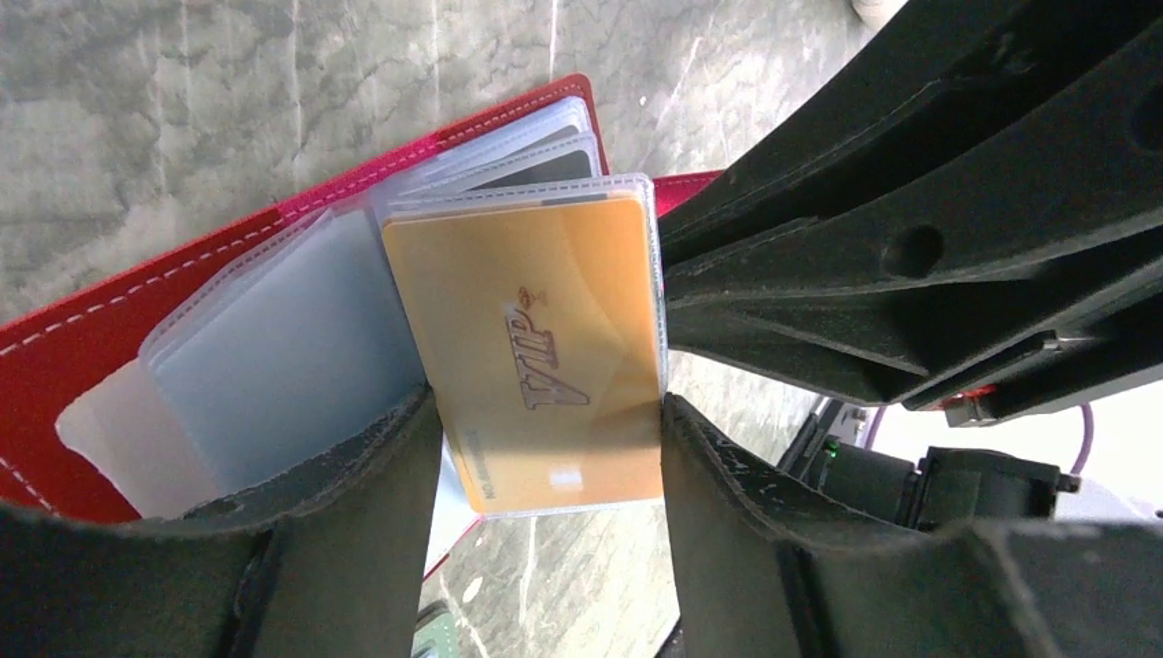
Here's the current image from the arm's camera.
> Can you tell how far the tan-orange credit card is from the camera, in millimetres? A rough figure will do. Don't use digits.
One hundred twenty-five millimetres.
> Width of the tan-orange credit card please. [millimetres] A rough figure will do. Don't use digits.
Fifty-three millimetres.
